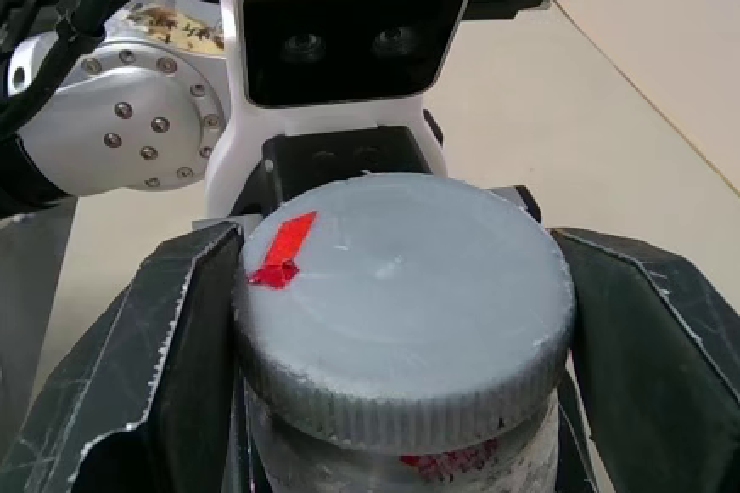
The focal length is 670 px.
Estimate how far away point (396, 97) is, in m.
0.151
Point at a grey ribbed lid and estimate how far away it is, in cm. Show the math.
Location: (414, 339)
Endpoints: (236, 313), (572, 313)
Apparent size = 572 - 236 = 336 px
True size ≈ 4.4 cm
Distance = focal length × true size / apparent size = 670 × 4.4 / 336 = 8.8 cm
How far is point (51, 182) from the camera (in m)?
0.235
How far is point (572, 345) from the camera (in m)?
0.093
